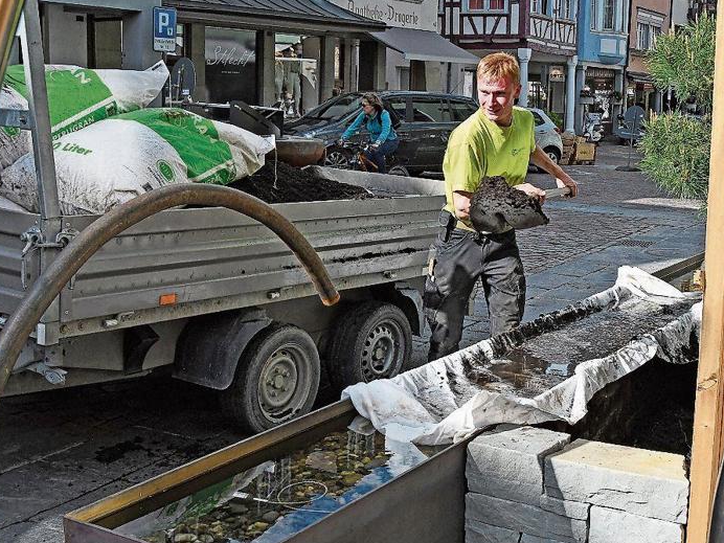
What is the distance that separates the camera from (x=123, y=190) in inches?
203

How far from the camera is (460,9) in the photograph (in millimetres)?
46375

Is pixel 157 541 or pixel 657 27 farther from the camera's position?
pixel 657 27

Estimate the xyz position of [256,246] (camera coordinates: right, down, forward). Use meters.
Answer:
(-0.52, -0.12, 5.69)

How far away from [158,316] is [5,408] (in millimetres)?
1520

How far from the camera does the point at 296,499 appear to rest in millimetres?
3625

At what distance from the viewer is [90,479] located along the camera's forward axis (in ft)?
17.2

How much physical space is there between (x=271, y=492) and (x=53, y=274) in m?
1.15

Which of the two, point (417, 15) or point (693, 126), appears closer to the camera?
point (693, 126)

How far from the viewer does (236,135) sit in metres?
6.25

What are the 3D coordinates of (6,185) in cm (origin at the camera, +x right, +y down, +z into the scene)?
(-159, -39, 523)

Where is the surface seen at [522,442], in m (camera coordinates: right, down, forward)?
(0.52, 0.56, 3.70)

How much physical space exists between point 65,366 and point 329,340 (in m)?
1.99

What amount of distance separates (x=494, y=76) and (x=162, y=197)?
3.05m

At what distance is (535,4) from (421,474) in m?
45.3

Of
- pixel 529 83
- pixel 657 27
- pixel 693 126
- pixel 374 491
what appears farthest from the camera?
pixel 657 27

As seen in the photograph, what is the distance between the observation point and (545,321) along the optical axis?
5800mm

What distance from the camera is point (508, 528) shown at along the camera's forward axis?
3.70m

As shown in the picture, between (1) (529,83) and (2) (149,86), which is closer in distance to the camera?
(2) (149,86)

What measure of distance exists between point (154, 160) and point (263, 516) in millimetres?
2369

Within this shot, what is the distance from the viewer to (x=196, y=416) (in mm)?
6300

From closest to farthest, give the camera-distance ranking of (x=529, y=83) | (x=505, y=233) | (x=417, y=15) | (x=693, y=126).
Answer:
(x=505, y=233), (x=693, y=126), (x=417, y=15), (x=529, y=83)

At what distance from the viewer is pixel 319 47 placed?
3078cm
